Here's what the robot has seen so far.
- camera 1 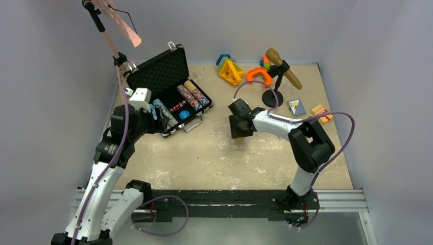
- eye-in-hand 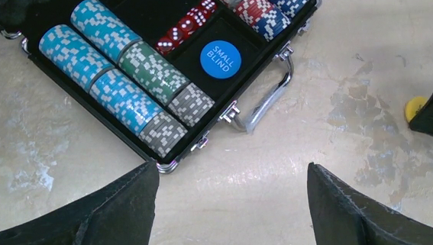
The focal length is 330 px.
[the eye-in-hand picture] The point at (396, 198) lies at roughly 39.7 cm from the camera.
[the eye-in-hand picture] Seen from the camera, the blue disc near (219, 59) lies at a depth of 39.9 cm.
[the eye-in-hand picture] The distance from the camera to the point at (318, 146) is 40.2 cm.
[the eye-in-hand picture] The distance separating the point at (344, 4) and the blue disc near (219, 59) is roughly 21.3 cm.
